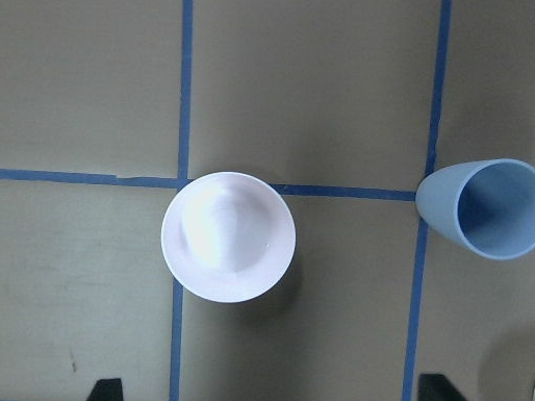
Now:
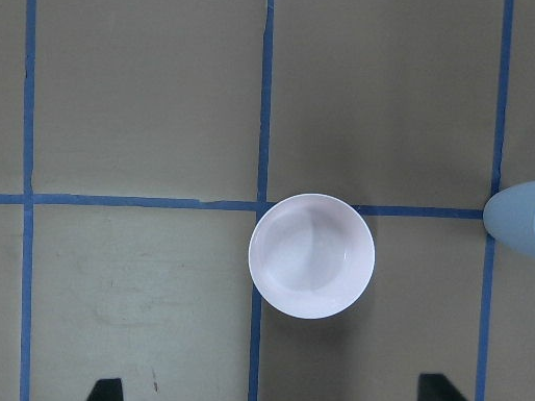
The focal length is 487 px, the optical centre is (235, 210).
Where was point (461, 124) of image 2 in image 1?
[396, 99]
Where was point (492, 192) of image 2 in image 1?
[426, 173]
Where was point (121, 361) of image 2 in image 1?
[37, 342]
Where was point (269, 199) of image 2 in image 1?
[190, 176]
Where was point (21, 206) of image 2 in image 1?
out of view
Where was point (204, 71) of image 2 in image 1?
[119, 35]
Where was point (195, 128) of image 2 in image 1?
[110, 98]
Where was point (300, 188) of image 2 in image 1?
[224, 165]
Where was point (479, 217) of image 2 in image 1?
[412, 199]
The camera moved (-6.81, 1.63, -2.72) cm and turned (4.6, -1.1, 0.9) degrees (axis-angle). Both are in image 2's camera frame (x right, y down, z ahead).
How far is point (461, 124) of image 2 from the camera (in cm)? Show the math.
Same point in image 1: (396, 99)
Lens distortion: small
With the camera's turn undone = (396, 99) rotated by (-4.6, 1.1, -0.9) degrees = (402, 136)
Parallax in x = 402 - 461 = -59 px
Pixels from centre = 402 - 235 = 167 px
Depth = (focal length × move right - pixels from centre × move ahead) / parallax = (487 × (-6.81) - 167 × (-2.72)) / (-59) = (-3316.47 - (-454.24)) / (-59) = -2862.23 / (-59) = 48.5 cm
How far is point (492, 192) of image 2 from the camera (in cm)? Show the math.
Same point in image 1: (426, 173)
Lens distortion: small
With the camera's turn undone = (426, 173) rotated by (-4.6, 1.1, -0.9) degrees = (436, 209)
Parallax in x = 436 - 492 = -56 px
Pixels from centre = 436 - 235 = 201 px
Depth = (focal length × move right - pixels from centre × move ahead) / parallax = (487 × (-6.81) - 201 × (-2.72)) / (-56) = (-3316.47 - (-546.72)) / (-56) = -2769.75 / (-56) = 49.5 cm
